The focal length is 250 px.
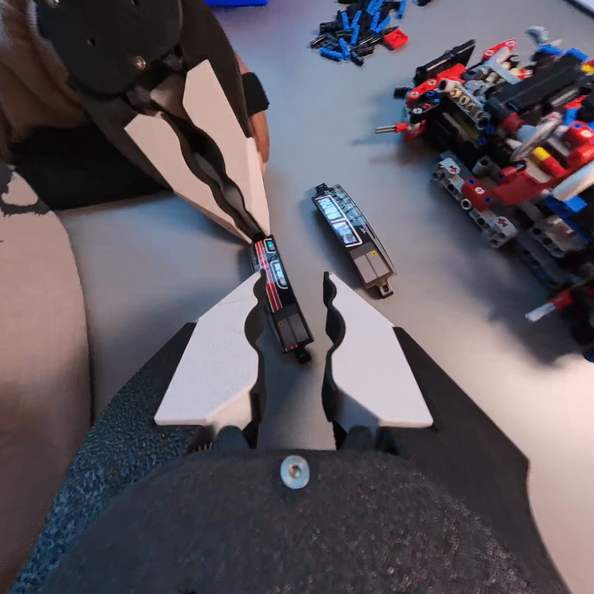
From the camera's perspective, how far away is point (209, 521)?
0.04 metres

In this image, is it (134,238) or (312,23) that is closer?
(134,238)

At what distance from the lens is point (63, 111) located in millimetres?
209

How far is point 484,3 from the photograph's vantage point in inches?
9.20

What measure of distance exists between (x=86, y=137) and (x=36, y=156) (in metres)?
0.05

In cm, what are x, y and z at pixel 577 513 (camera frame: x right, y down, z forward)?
(14.5, 11.2, 12.9)

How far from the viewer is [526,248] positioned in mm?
158

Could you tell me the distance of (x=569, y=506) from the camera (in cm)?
13.0

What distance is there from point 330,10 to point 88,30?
25.6cm

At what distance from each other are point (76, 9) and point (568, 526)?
14.09 inches

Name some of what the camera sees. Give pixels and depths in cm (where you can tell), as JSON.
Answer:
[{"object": "half-built car", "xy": [514, 135]}, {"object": "curved panel", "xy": [353, 238], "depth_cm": 17.2}]

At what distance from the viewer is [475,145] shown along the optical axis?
174 mm

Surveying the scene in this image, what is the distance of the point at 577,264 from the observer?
144 mm

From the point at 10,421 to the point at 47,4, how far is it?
220 mm

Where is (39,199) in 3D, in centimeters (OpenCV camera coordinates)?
(-21.1, -8.0, 20.5)

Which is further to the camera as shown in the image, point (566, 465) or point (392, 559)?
point (566, 465)

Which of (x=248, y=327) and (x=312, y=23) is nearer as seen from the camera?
(x=248, y=327)

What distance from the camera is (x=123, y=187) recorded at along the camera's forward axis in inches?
8.57
